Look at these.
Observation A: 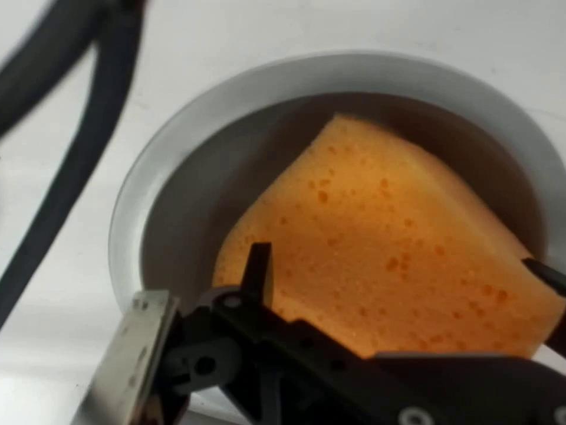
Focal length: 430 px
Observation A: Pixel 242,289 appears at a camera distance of 124mm.
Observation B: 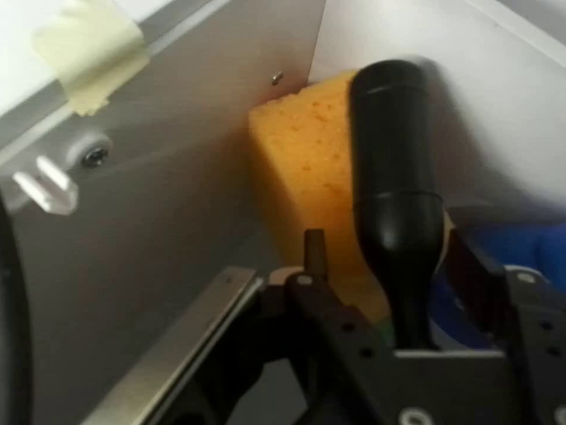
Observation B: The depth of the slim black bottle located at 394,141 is 158mm.
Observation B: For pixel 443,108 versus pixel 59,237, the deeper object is pixel 443,108.
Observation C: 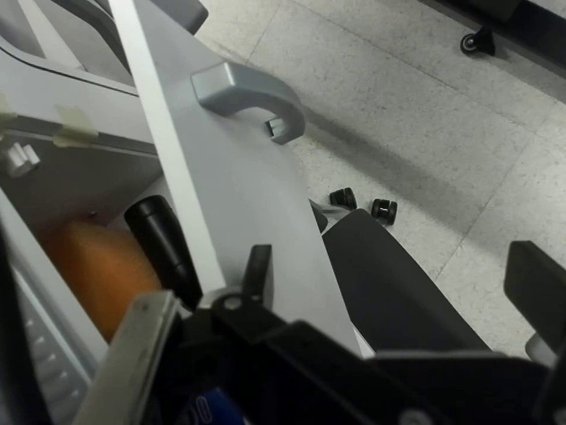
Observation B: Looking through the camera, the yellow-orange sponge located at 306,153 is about 183mm away.
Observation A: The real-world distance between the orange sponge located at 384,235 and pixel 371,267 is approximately 11mm.
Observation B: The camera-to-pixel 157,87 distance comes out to 139mm.
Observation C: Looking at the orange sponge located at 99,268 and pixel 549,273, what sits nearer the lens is pixel 549,273.
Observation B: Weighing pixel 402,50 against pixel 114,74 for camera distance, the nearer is pixel 114,74.
